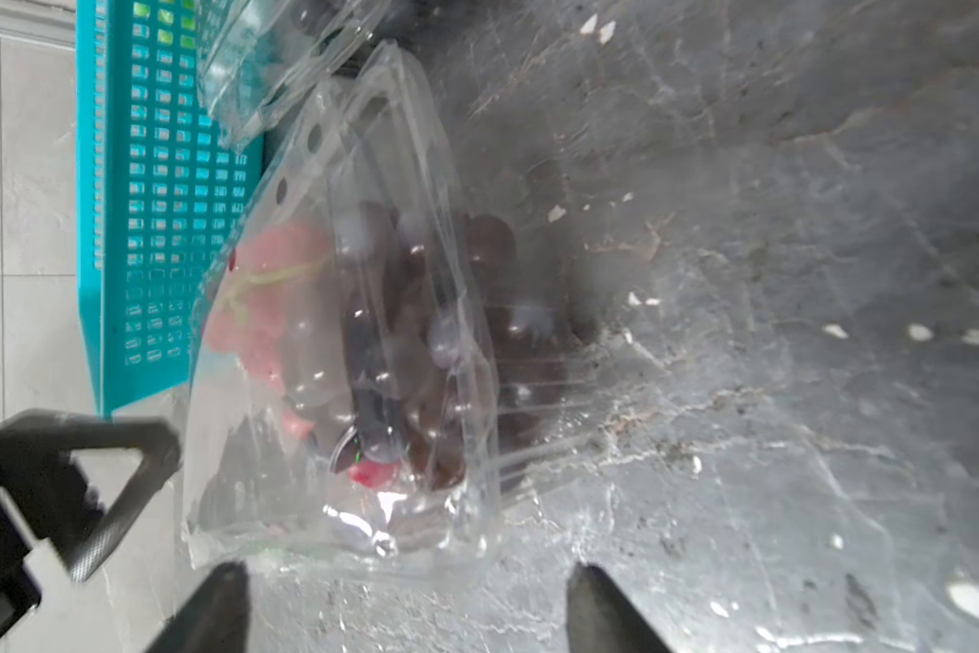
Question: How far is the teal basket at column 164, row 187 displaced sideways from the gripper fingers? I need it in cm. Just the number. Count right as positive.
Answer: -15.9

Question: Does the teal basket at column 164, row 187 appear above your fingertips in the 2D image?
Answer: yes

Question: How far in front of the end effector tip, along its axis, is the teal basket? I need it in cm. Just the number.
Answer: 26.7

